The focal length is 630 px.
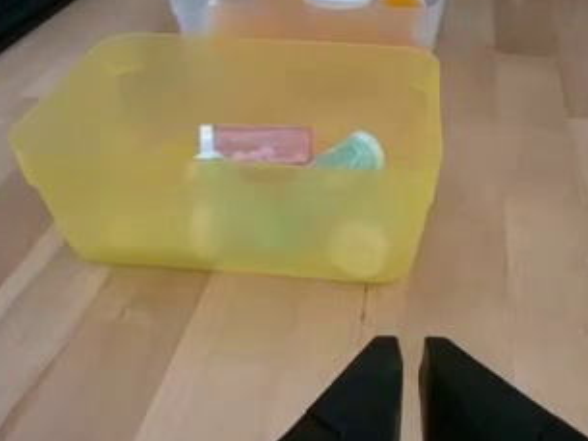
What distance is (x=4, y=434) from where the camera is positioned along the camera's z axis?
24.3cm

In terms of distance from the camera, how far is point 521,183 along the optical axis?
36.3 centimetres

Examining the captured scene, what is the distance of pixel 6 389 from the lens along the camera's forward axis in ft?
0.85

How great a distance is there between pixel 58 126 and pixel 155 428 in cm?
15.8

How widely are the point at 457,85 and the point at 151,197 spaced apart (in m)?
0.28

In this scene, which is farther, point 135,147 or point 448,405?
point 135,147

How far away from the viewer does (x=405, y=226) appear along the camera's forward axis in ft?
0.89

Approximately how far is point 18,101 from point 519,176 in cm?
34.6

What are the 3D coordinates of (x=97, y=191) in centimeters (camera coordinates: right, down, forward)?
(-8.6, -1.2, 28.7)

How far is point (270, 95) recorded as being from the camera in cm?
37.4

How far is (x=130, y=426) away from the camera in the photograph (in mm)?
243

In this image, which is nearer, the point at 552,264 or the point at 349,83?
the point at 552,264

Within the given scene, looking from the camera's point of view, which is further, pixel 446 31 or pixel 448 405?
pixel 446 31

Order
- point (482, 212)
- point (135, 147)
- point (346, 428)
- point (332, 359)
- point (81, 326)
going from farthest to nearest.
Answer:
point (135, 147) > point (482, 212) > point (81, 326) > point (332, 359) > point (346, 428)

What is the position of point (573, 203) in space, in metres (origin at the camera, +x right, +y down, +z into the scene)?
(0.161, -0.010, 0.348)

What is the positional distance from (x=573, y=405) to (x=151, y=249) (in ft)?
0.66

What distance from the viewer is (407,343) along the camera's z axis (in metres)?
0.27

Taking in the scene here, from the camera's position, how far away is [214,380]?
25.9cm

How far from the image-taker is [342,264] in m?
0.29

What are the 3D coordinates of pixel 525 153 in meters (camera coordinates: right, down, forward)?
(0.148, -0.043, 0.391)

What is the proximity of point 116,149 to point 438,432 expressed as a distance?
0.34m

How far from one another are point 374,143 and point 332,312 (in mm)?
113

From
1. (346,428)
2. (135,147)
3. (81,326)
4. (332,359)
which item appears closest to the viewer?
(346,428)
